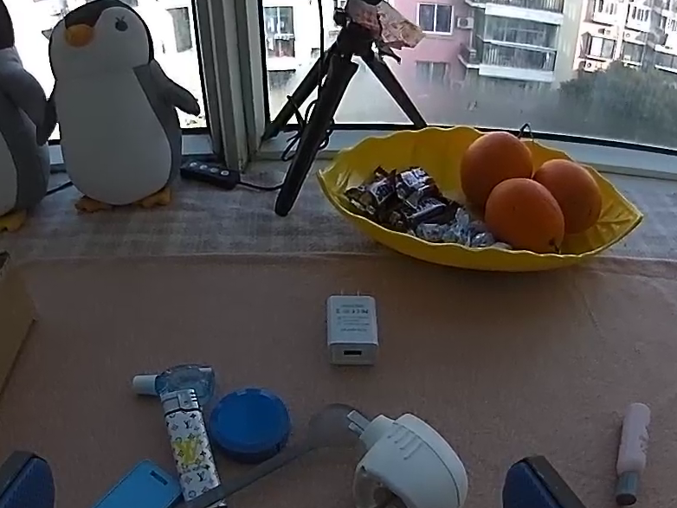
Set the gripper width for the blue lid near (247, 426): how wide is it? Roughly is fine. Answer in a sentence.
The blue lid near (247, 426) measures 51 millimeters across.
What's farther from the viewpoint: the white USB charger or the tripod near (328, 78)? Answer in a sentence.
As for the white USB charger and the tripod near (328, 78), the farther away is the tripod.
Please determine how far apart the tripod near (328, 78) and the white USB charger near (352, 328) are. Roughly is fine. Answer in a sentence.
The distance of the tripod near (328, 78) from the white USB charger near (352, 328) is about 239 millimeters.
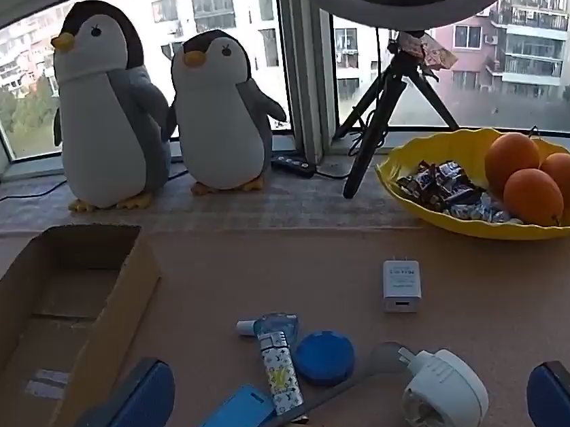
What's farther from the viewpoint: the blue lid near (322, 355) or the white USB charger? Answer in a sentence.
As for the blue lid near (322, 355) and the white USB charger, the farther away is the white USB charger.
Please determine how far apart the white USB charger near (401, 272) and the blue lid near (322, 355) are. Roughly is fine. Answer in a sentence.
The distance of the white USB charger near (401, 272) from the blue lid near (322, 355) is about 111 millimeters.
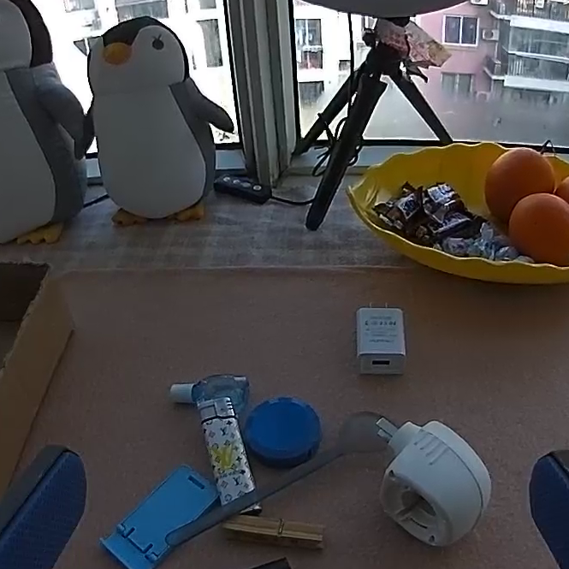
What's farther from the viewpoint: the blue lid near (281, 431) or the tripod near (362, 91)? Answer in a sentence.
As for the blue lid near (281, 431) and the tripod near (362, 91), the farther away is the tripod.
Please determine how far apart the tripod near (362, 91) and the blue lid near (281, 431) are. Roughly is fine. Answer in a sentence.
The distance of the tripod near (362, 91) from the blue lid near (281, 431) is about 317 millimeters.
